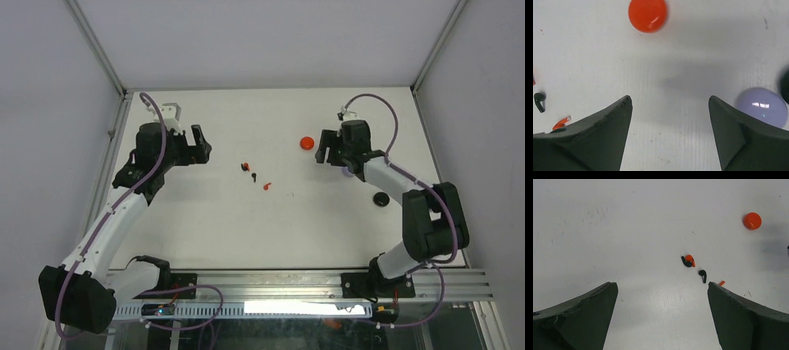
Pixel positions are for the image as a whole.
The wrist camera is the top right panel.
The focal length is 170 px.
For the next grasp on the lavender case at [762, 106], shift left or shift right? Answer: right
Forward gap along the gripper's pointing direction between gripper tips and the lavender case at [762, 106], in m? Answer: 0.011
